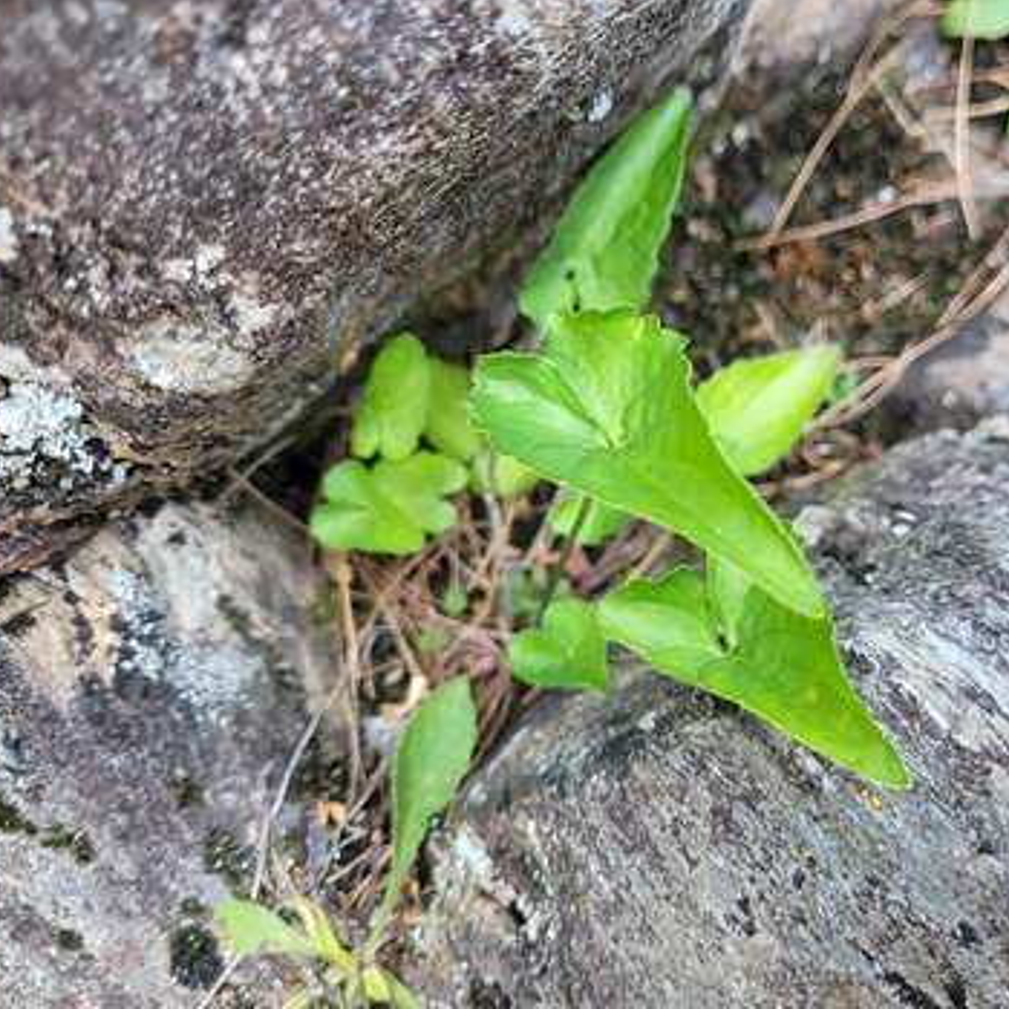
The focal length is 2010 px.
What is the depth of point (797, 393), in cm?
39.5
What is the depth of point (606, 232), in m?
0.381
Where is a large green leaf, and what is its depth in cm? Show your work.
Position in the image: (635, 442)
Endpoints: (491, 356), (823, 598)
Span in the image = sqrt((823 - 491)^2 + (598 - 356)^2) = 411 px
Real span ≈ 6.8 cm
Distance from the camera = focal length * real span / span in the image = 2010 * 6.8 / 411 = 33.3 cm
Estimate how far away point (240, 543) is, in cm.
40.0
